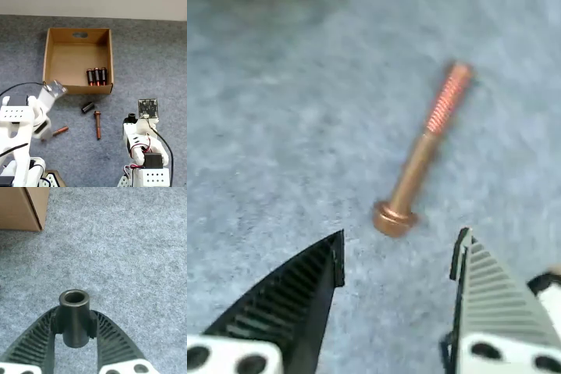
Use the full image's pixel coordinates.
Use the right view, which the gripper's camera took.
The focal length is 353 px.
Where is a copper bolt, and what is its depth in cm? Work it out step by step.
Location: (423, 152)
Endpoints: (385, 233), (469, 65)
Size in pixels = sqrt((469 - 385)^2 + (233 - 65)^2) = 188 px
Actual size ≈ 7.8 cm
Depth = focal length * actual size / size in pixels = 353 * 7.8 / 188 = 14.6 cm
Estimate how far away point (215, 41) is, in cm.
12.5
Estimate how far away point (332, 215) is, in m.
0.158
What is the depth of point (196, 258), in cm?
16.6
